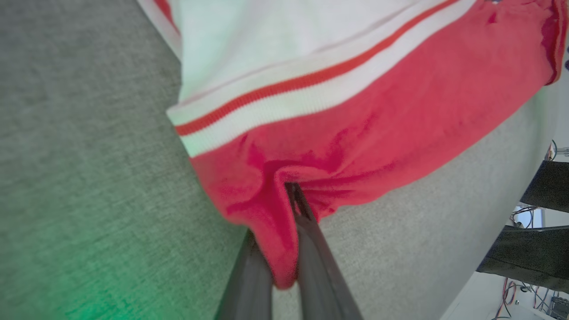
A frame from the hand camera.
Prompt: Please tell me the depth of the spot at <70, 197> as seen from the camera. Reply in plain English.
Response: Its depth is about 64 mm.

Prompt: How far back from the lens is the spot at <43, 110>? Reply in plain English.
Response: That's 63 mm.

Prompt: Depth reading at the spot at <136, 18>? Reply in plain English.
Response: The depth is 71 mm.

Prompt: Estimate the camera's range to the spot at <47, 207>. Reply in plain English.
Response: That's 63 mm.

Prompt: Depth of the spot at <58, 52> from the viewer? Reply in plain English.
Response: Roughly 64 mm.

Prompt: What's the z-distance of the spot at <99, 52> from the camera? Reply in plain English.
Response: About 67 mm.

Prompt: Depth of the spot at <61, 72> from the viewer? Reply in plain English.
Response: 64 mm.

